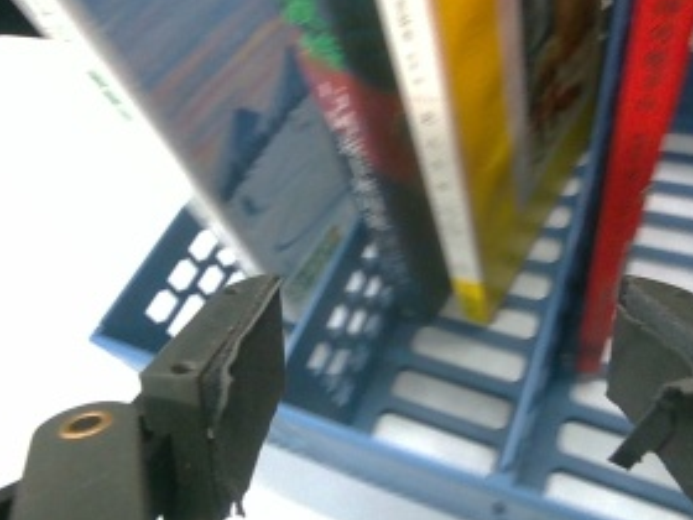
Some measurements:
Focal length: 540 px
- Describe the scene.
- Several books stand in a blue plastic rack with slotted and perforated panels, on a white surface. The dark, worn fingers of a gripper reach in from the bottom corners. The picture is tilted and somewhat blurry.
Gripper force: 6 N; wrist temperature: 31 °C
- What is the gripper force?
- The gripper force is 6 N.
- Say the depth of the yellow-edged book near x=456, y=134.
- That's 0.171 m.
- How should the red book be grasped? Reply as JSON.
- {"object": "red book", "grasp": "pinch across the spine", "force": "gentle", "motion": "pull straight out along the divider"}
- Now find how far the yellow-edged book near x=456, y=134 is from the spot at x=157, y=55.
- I get 0.102 m.
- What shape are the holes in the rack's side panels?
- Rounded, roughly hexagonal holes
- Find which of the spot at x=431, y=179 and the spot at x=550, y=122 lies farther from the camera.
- the spot at x=550, y=122
